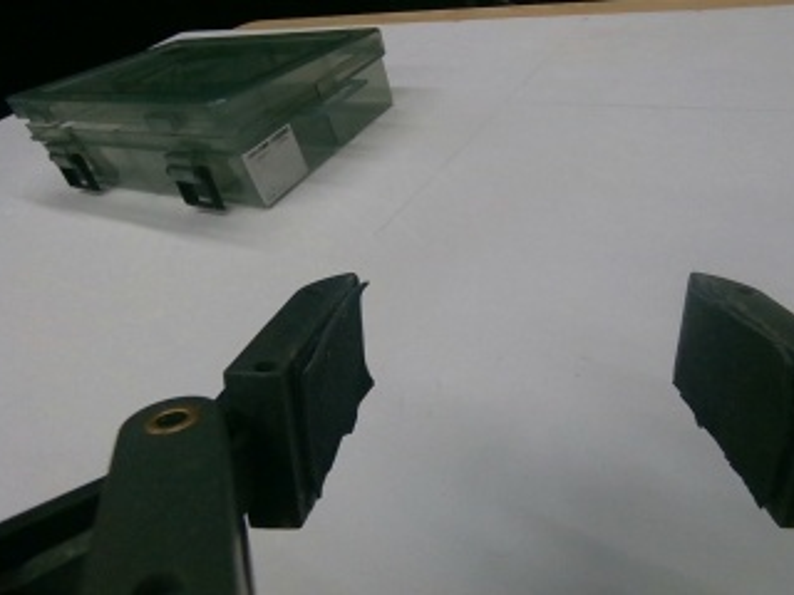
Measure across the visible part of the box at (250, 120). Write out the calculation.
Physical size ≈ 21.0 cm
Opposite edges: (32, 133), (377, 114)
Apparent size = sqrt((377 - 32)^2 + (133 - 114)^2) = 346 px
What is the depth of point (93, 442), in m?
0.185
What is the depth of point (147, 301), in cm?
24.1
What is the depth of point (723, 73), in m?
0.303
